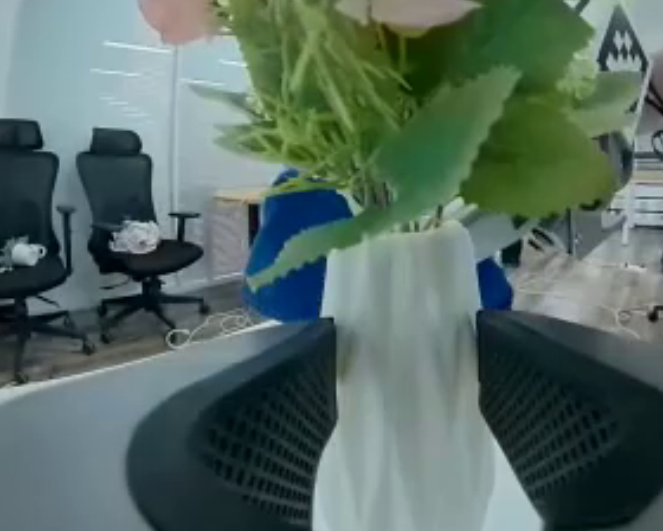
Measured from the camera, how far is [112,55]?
1921 millimetres

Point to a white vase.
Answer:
(398, 378)

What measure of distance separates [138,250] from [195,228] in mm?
676

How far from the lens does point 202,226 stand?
274.0 centimetres

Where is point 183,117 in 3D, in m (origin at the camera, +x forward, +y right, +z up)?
(2.376, -1.097, 0.992)

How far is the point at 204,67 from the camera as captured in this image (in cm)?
233.3

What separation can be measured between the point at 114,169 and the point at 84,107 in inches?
17.55

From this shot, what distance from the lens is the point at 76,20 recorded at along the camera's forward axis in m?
1.693

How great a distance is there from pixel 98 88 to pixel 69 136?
13.62 inches

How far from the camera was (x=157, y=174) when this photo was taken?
93.85 inches

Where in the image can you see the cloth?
[278, 235]

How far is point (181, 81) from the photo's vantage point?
226.4 cm

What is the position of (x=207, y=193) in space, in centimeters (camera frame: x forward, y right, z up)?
(268.3, -95.2, 50.9)

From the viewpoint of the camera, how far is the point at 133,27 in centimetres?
192.8

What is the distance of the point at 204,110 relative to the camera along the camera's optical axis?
96.50 inches
